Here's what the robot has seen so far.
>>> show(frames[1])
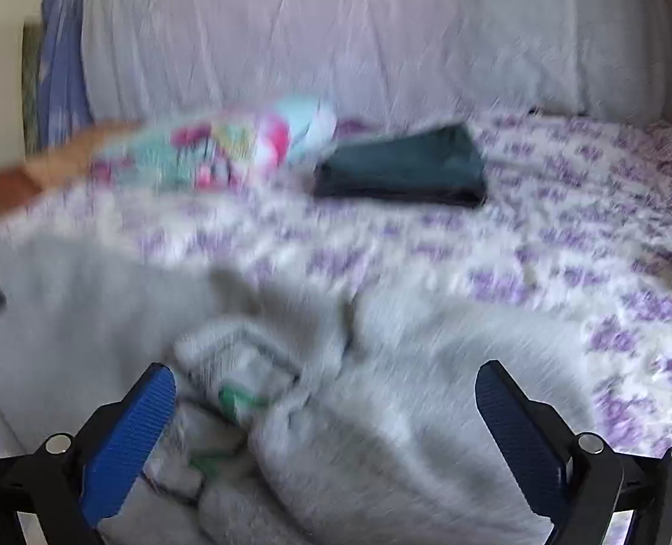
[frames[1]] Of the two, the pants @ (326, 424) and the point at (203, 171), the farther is the point at (203, 171).
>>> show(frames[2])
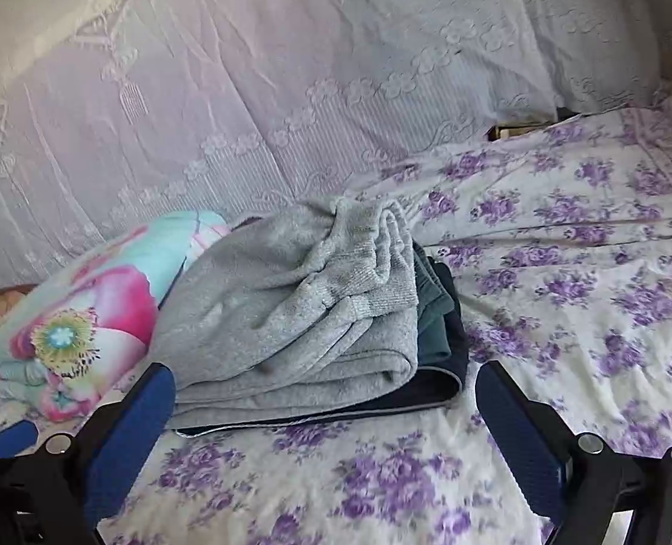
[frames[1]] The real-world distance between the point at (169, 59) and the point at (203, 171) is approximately 25 in.
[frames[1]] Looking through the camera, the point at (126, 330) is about 9 in away.
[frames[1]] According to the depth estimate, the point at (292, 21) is 31 in from the camera.
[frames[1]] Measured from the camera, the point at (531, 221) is 18 in away.
